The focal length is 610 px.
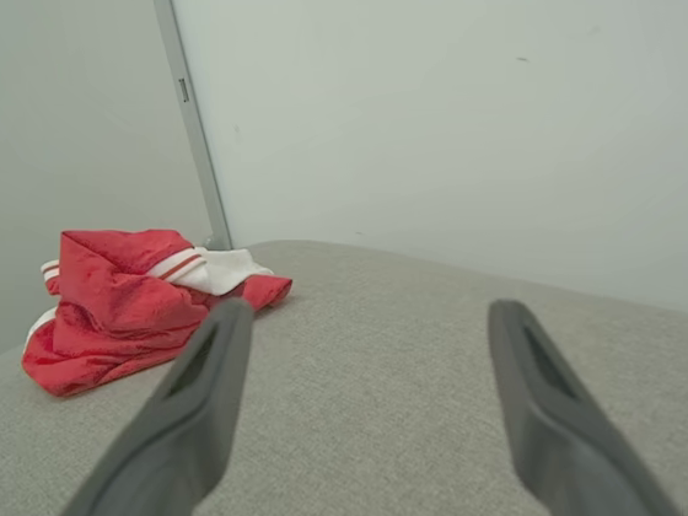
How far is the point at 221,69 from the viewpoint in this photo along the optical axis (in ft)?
3.08

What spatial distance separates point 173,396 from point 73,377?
0.37m

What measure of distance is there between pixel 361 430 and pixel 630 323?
214 mm

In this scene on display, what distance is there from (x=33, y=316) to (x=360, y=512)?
2.509ft

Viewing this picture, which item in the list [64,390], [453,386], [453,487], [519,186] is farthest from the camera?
[519,186]

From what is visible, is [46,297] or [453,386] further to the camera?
[46,297]

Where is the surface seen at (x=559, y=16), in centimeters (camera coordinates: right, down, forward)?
(20.0, -22.4, 55.3)

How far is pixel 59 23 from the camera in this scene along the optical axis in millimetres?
842

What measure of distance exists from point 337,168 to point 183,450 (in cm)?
76.6

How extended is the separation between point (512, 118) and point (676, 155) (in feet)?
0.54

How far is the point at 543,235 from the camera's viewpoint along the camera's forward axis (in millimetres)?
637

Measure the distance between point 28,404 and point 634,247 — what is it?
0.54m

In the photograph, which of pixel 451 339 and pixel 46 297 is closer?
pixel 451 339

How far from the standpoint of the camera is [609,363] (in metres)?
0.36

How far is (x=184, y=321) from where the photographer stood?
0.43 m

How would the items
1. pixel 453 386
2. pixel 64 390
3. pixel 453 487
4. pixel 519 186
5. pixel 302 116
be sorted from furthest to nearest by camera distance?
1. pixel 302 116
2. pixel 519 186
3. pixel 64 390
4. pixel 453 386
5. pixel 453 487

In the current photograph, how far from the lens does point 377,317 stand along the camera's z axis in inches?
17.78

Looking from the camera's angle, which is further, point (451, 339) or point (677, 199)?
point (677, 199)

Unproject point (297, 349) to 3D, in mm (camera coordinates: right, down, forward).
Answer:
(-33, 65, 422)

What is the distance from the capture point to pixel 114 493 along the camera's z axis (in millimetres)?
70

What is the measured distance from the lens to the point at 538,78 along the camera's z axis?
58.6 centimetres

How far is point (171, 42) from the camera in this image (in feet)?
3.15

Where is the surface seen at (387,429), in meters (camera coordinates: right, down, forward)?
(0.024, 0.094, 0.323)
